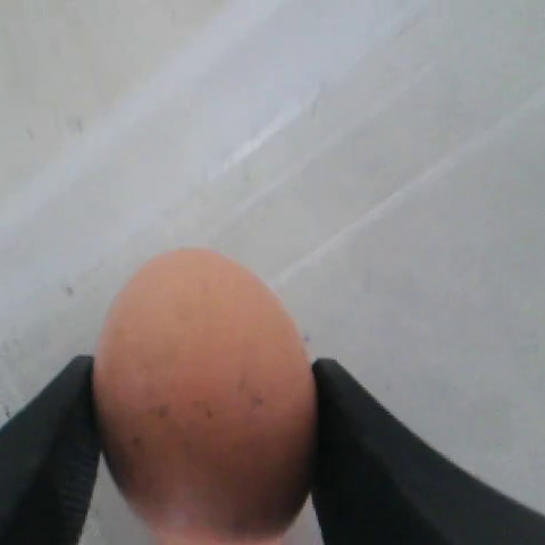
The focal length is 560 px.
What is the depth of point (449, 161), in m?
0.161
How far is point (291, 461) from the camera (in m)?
0.100
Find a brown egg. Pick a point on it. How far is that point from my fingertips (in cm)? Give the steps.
Where the fingertips would meet: at (202, 407), depth ≈ 12.0 cm
Brown egg: at (204, 385), depth ≈ 9.7 cm
Ahead = object depth - fingertip depth = 9.7 - 12.0 = -2.3 cm
Right of the fingertips ≈ 0.1 cm
Down from the fingertips ≈ -1.0 cm
Total distance = sqrt(ahead^2 + right^2 + down^2) = sqrt((-2.3)^2 + 0.1^2 + (-1.0)^2) = 2.5 cm
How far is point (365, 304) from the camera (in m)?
0.164
